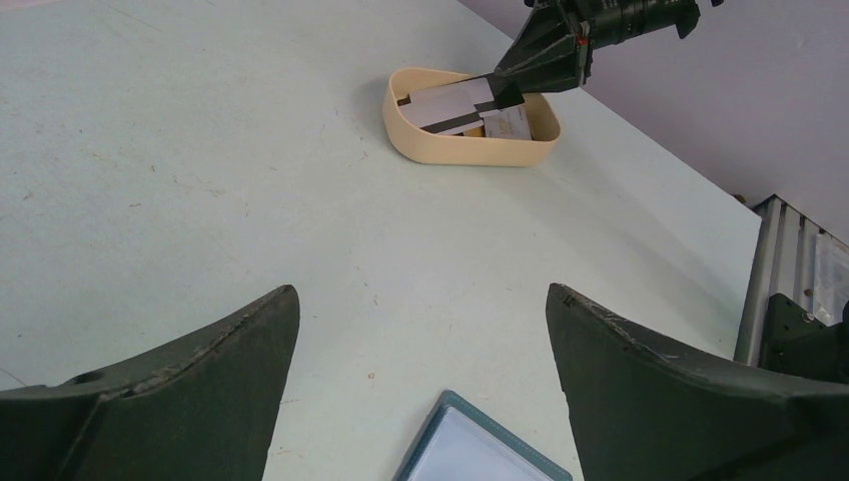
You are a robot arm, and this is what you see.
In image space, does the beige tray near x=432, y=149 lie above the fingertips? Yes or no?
yes
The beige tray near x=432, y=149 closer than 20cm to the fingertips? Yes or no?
no
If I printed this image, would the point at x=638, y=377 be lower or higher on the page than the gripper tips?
lower
